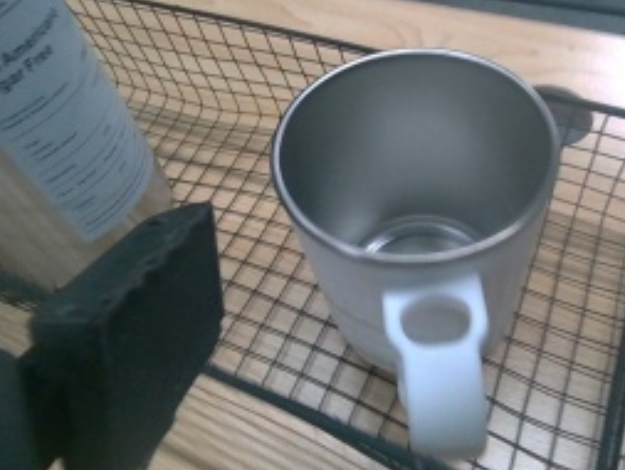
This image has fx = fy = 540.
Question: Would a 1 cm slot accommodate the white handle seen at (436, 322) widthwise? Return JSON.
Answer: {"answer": false}

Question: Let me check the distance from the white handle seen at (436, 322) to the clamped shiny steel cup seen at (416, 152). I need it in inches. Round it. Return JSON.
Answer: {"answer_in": 4}

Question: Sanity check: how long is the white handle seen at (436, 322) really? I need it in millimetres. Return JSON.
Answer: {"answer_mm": 43}

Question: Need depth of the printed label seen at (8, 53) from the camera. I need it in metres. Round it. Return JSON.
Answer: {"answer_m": 0.18}

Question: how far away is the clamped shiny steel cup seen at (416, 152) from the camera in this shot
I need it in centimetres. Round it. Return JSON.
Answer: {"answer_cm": 22}

